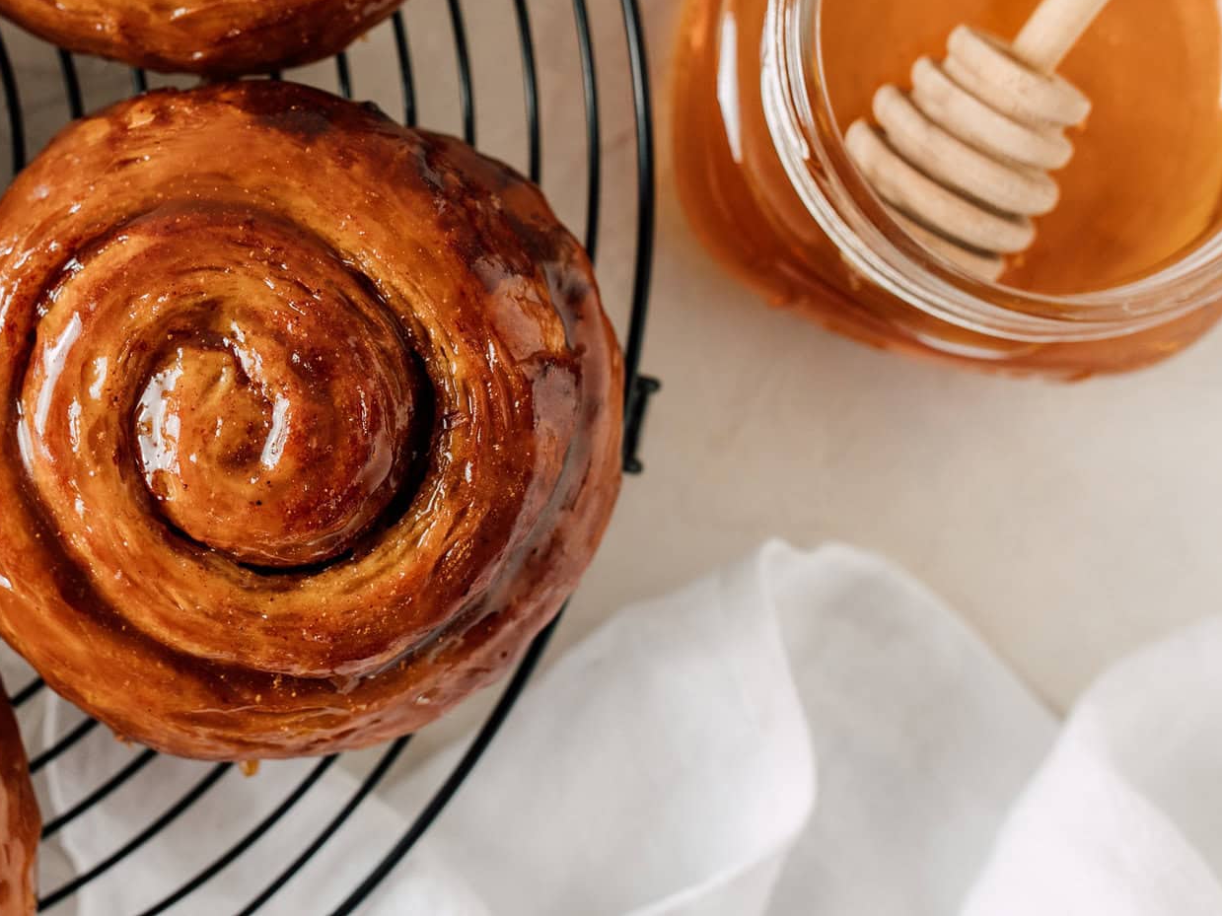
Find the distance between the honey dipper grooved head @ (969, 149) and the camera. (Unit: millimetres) Approx. 338 mm.
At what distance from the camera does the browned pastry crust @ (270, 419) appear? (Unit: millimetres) Approx. 286 mm.
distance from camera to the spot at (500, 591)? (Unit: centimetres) Approx. 30.5 cm.
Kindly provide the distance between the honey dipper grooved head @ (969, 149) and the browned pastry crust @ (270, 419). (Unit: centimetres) Approx. 12.3 cm.
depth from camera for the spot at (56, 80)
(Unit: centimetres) Approx. 38.7 cm.
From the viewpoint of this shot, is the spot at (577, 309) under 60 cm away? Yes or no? Yes.
